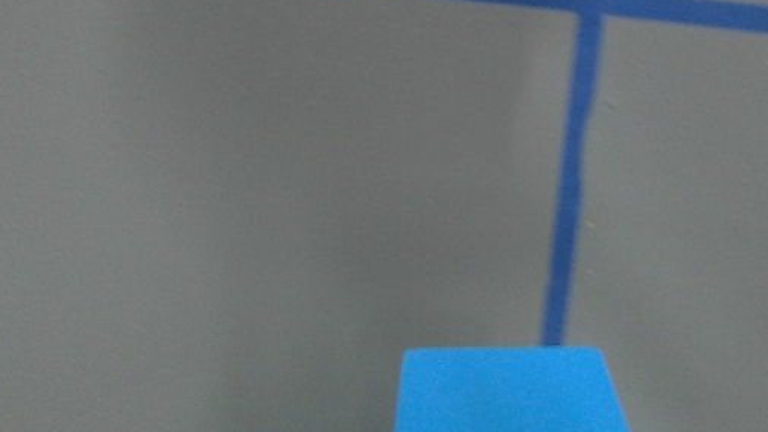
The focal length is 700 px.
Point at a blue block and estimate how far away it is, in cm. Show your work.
Location: (491, 420)
Opposite edges: (397, 419), (625, 419)
Apparent size = 625 - 397 = 228 px
Real size ≈ 4.9 cm
Distance from the camera = focal length · real size / apparent size = 700 · 4.9 / 228 = 15.0 cm
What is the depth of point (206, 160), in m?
0.29
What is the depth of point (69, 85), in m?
0.28
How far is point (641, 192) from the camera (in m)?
0.28
